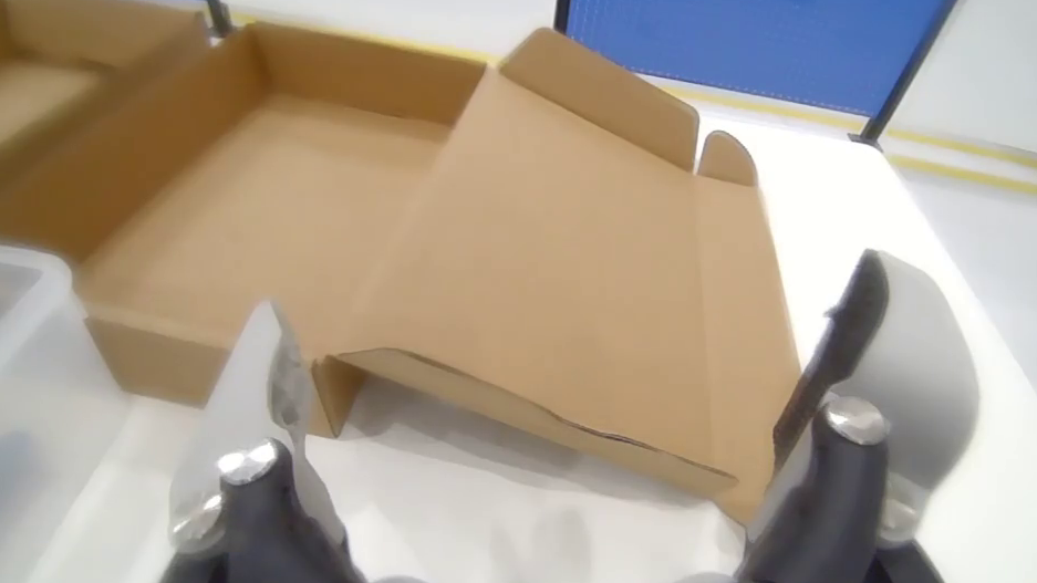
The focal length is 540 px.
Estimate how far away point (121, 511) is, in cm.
23.5
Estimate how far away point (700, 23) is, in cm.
223.6
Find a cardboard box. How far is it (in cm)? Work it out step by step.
Position in the image: (518, 240)
Opposite edges: (55, 150), (785, 305)
Span in pixels = sqrt((785 - 55)^2 + (305 - 150)^2) = 746 px
True span: about 48.9 cm
Distance = focal length * true span / span in pixels = 540 * 48.9 / 746 = 35.4 cm
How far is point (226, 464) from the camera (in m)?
0.08
